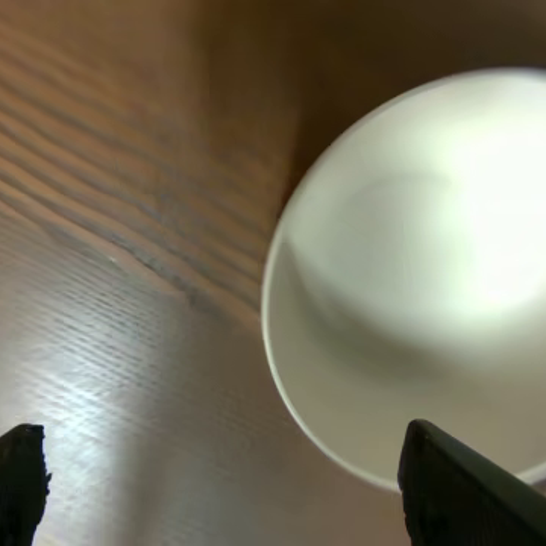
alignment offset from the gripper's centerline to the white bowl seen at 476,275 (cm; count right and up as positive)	[14.0, -4.1]
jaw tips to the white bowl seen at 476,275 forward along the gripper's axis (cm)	16.0
